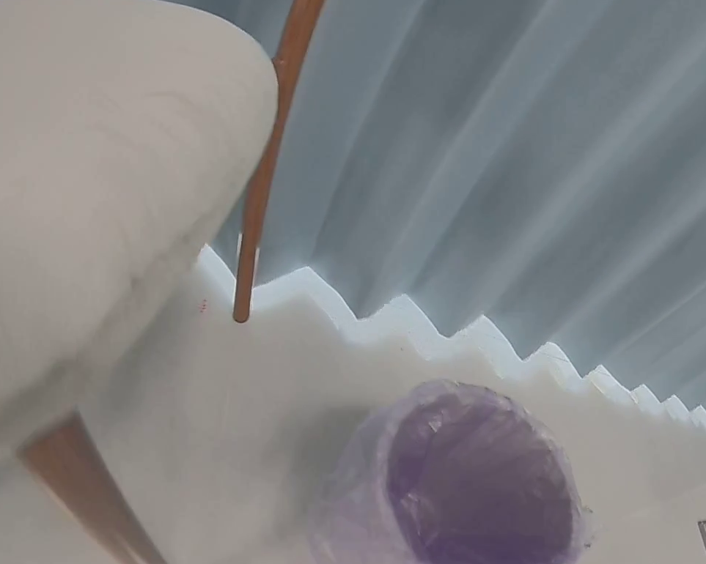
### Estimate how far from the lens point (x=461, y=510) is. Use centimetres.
It's about 40.1 cm away.

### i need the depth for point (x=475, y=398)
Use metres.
0.365 m from the camera.

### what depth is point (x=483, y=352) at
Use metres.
I'd estimate 0.797 m.

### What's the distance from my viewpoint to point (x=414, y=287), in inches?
It's roughly 30.0 in from the lens.

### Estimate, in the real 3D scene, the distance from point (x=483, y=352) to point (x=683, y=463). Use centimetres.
77.6 cm

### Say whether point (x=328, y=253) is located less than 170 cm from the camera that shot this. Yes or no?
yes

